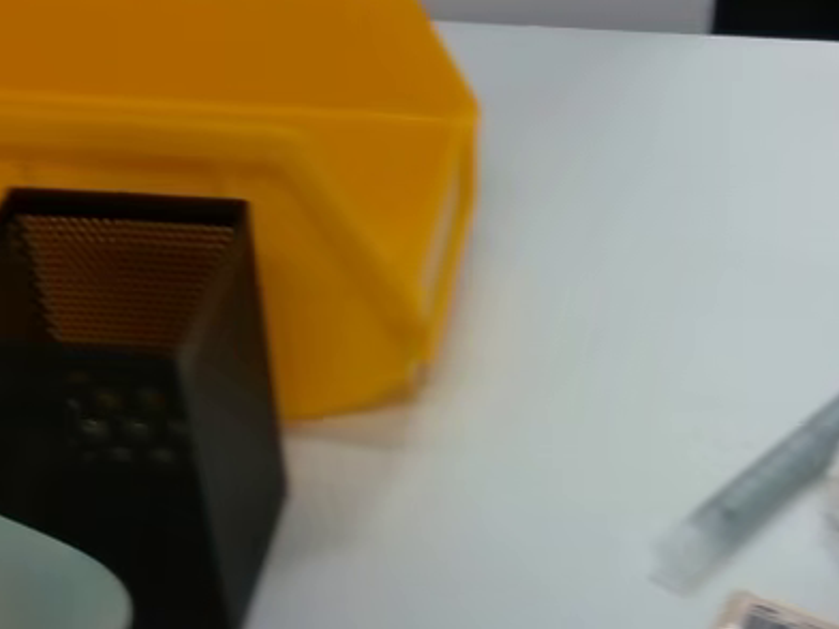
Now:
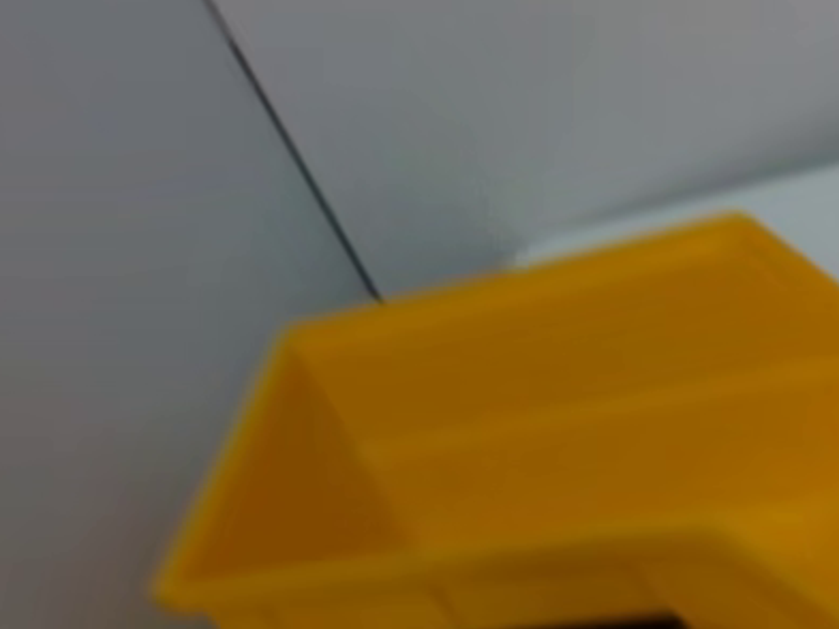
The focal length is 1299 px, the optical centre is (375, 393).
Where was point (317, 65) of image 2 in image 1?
out of view
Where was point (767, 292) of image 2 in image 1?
[384, 25]
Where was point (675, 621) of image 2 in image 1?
[242, 204]
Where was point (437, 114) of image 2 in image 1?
out of view
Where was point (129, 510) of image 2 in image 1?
out of view
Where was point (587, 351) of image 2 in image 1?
[214, 40]
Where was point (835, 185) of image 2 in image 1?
[457, 27]
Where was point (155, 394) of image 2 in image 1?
out of view
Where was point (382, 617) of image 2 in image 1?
out of view
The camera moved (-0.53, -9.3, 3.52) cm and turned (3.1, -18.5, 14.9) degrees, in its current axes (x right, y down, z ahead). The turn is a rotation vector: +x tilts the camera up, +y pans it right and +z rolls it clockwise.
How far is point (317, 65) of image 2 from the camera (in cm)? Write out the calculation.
Same point in image 1: out of view, so can't triangulate
Estimated depth: about 68.7 cm
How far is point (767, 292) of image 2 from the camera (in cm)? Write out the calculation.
Same point in image 1: (384, 25)
Lens distortion: small
With the camera's turn undone = (384, 25) rotated by (-3.1, 18.5, -14.9) degrees = (720, 40)
Disparity in y = 40 - 292 = -252 px
Pixels from centre = 40 - 393 = -353 px
Depth = (focal length * move down - pixels from centre * move ahead) / disparity = (1299 * (-9.3) - (-353) * 3.52) / (-252) = (-12080.7 - (-1242.56)) / (-252) = -10838.14 / (-252) = 43.0 cm
